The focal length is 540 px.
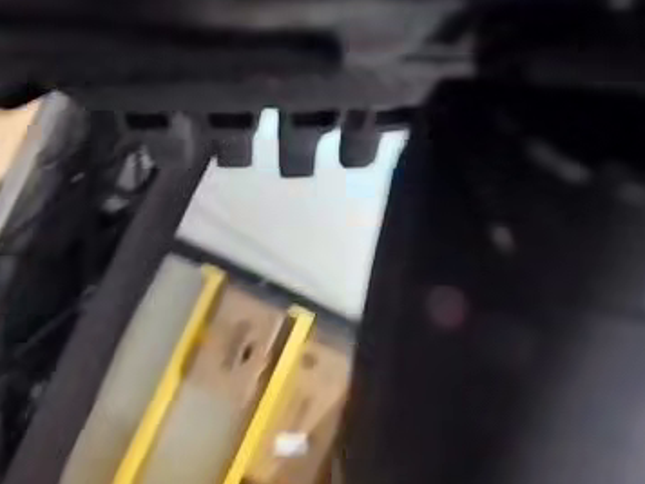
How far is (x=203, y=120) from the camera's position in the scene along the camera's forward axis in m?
0.089

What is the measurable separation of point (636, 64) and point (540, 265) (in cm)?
2.1

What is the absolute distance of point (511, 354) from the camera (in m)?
0.051

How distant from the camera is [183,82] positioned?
65mm

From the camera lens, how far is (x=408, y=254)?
5.7cm

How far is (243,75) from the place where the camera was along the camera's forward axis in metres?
0.063

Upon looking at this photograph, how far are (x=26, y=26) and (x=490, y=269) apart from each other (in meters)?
0.051

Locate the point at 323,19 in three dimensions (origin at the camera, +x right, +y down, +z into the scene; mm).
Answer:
(0, -22, 52)

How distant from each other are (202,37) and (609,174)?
0.039m

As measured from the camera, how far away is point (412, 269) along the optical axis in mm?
57

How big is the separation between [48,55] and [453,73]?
44 mm

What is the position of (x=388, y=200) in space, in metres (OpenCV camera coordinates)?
(0.007, -0.005, 0.061)

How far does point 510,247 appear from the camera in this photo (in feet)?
0.161

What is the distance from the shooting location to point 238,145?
0.330ft

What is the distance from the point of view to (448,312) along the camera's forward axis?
0.054 metres

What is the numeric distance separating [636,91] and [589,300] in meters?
0.020

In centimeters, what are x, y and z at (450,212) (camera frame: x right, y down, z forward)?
(1.2, -0.3, 5.2)

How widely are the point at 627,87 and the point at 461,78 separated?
1.4cm
